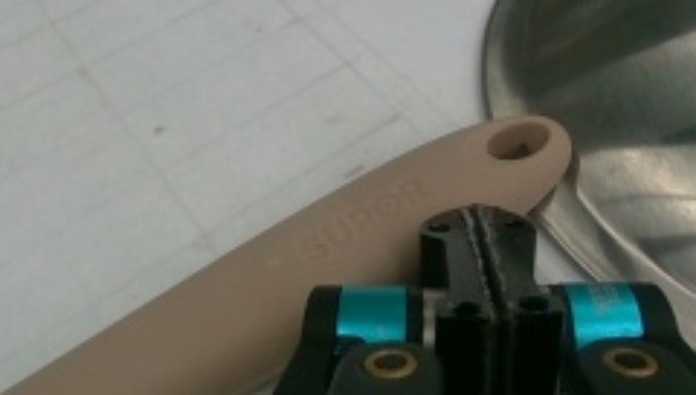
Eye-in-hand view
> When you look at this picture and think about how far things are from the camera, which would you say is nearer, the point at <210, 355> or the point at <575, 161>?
The point at <210, 355>.
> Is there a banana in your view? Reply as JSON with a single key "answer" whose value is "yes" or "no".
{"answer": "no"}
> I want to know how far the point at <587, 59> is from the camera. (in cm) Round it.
14 centimeters.
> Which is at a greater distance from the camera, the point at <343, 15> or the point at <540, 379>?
The point at <343, 15>.
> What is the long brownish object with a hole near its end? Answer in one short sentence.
It is a handle.
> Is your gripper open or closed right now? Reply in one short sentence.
My gripper is closed.
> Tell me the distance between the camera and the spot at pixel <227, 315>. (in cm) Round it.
9 centimeters.
